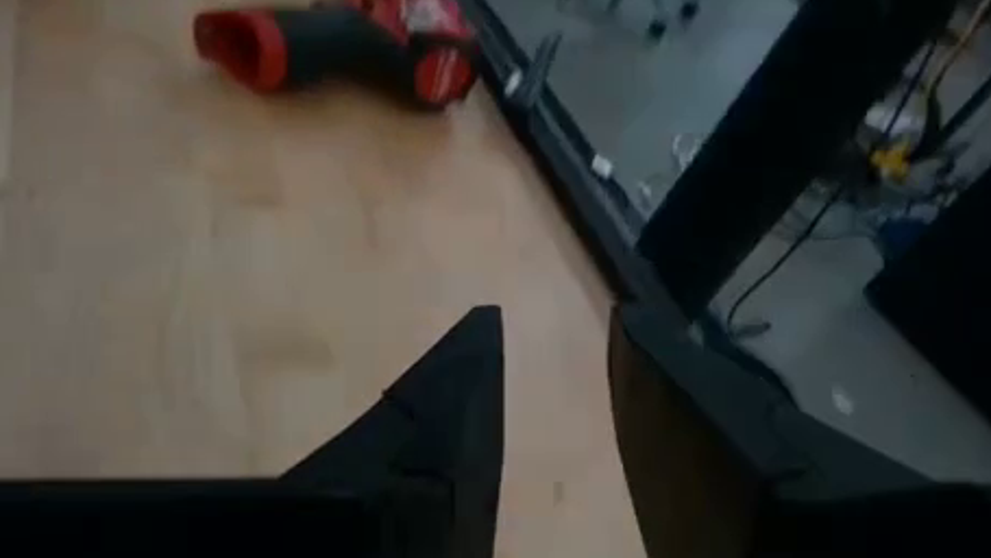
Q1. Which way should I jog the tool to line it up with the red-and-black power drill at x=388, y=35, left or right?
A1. left

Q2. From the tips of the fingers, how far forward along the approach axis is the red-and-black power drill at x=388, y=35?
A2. 14.4 in

